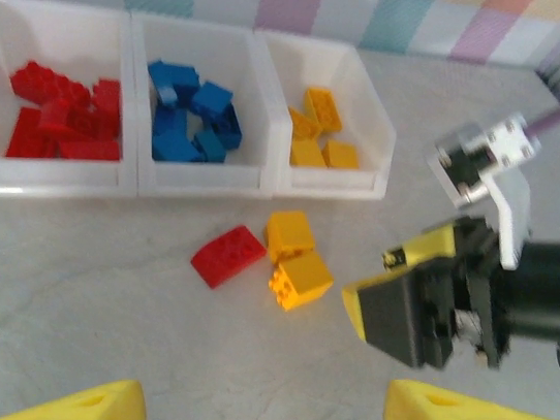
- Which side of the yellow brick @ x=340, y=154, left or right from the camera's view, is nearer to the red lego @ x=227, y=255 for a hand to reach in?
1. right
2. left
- 2.
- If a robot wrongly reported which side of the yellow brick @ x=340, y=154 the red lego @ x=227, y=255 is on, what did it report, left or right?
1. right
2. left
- 1.
